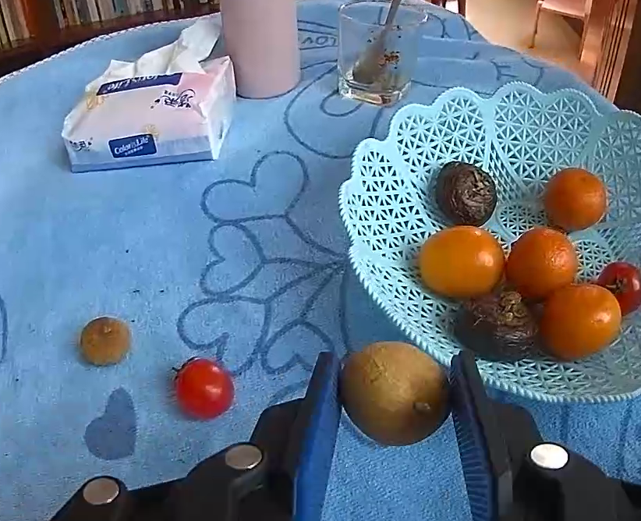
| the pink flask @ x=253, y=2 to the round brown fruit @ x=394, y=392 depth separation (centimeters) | 23 |
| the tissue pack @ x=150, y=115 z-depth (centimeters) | 32 |
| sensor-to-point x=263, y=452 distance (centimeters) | 8 |
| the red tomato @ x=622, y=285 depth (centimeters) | 21 |
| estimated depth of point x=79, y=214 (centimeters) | 32 |
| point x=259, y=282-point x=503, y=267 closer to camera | point x=503, y=267 |
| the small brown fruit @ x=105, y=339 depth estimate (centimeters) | 23 |
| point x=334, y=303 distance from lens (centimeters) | 25 |
